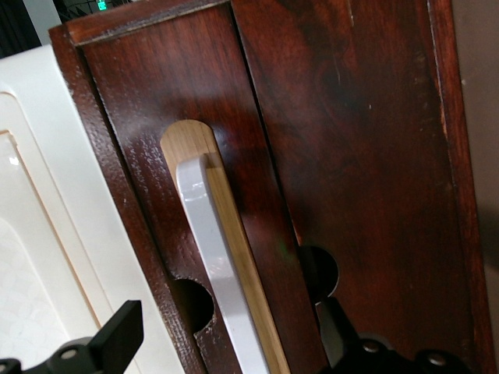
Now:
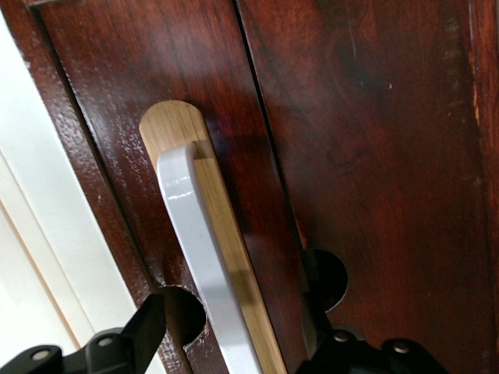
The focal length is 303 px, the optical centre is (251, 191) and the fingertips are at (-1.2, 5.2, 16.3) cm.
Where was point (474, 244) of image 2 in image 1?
[449, 241]
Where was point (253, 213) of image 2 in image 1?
[255, 214]
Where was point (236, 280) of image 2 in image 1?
[241, 273]
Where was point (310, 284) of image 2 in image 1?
[305, 277]
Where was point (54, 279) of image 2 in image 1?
[84, 272]
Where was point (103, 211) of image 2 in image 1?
[128, 213]
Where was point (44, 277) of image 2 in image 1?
[76, 271]
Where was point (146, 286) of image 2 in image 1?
[163, 278]
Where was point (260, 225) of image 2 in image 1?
[261, 224]
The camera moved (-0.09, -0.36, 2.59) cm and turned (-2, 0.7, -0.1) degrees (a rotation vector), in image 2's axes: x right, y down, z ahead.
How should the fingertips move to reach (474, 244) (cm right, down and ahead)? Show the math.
In image 1: (449, 241)
Lens distortion: small
Corrected for the turn = (449, 241) rotated by (2, -0.7, 0.1) degrees = (443, 230)
Shift in x = 443 - 474 = -31 px
Pixels from centre = 443 - 251 = 192 px
Depth = (focal length * move right - pixels from centre * move ahead) / shift = (303 * (-0.09) - 192 * 2.59) / (-31) = (-27.27 - 497.28) / (-31) = -524.55 / (-31) = 16.9 cm
Right of the camera = (x - centre x) * depth / focal length = (474 - 251) * 16.9 / 303 = 12.4 cm
Down from the camera = (y - centre y) * depth / focal length = (244 - 191) * 16.9 / 303 = 3.0 cm
From the fingertips = (right, down, depth) - fingertips = (12.4, 3.0, 16.9) - (-1.2, 5.2, 16.3) = (13.6, -2.2, 0.6) cm
Between the fingers? no
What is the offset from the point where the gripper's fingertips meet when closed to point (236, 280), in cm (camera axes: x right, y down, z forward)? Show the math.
In image 1: (241, 273)
Lens distortion: small
Corrected for the turn = (241, 273) rotated by (2, -0.7, 0.1) degrees = (237, 262)
Shift in y = 262 - 280 = -18 px
Pixels from centre = 262 - 191 = 71 px
Depth = (focal length * move down - pixels from centre * move ahead) / shift = (303 * (-0.36) - 71 * 2.59) / (-18) = (-109.08 - 183.89) / (-18) = -292.97 / (-18) = 16.3 cm
Right of the camera = (x - centre x) * depth / focal length = (236 - 251) * 16.3 / 303 = -0.8 cm
Down from the camera = (y - centre y) * depth / focal length = (280 - 191) * 16.3 / 303 = 4.8 cm
From the fingertips = (right, down, depth) - fingertips = (-0.8, 4.8, 16.3) - (-1.2, 5.2, 16.3) = (0.4, -0.4, 0.0) cm
Between the fingers? yes
